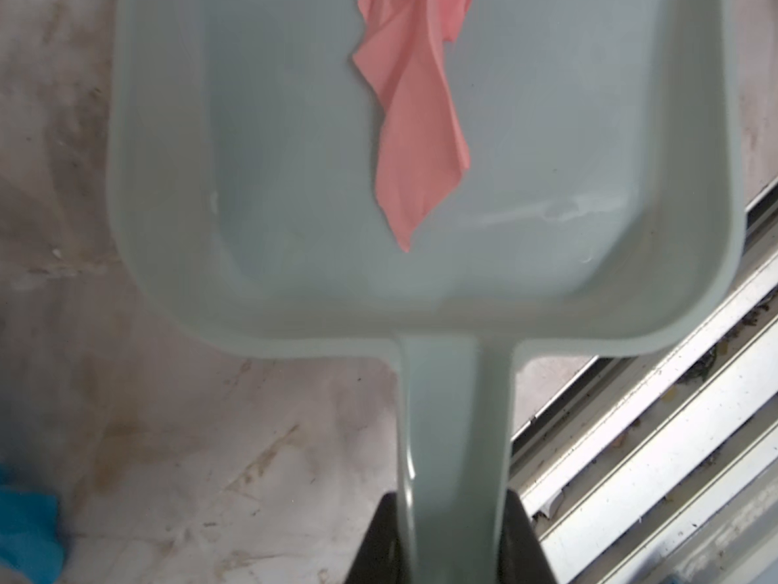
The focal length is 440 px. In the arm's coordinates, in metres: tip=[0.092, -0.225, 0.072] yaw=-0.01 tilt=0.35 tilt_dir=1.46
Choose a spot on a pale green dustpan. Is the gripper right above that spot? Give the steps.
Pale green dustpan: pixel (577, 252)
Going straight down, the gripper lands at: (439, 526)
Gap right in the picture ≈ 0.034 m
Gap up in the picture ≈ 0.052 m
Picture right, in the arm's axes = (cos(yaw), sin(yaw)) = (cos(-0.01), sin(-0.01)) = (1.000, -0.010)
Picture up, in the arm's axes = (-sin(yaw), cos(yaw)) = (0.010, 1.000)
Move = gap right * picture right + gap up * picture up = 0.034 * (1.000, -0.010) + 0.052 * (0.010, 1.000) = (0.035, 0.052) m
Goal = tip + move = (0.092, -0.225) + (0.035, 0.052) = (0.127, -0.173) m
Length of the move = sqrt(0.035^2 + 0.052^2) = 0.063 m
Lined up (within 0.02 m)? 0.063 >= 0.02, so no
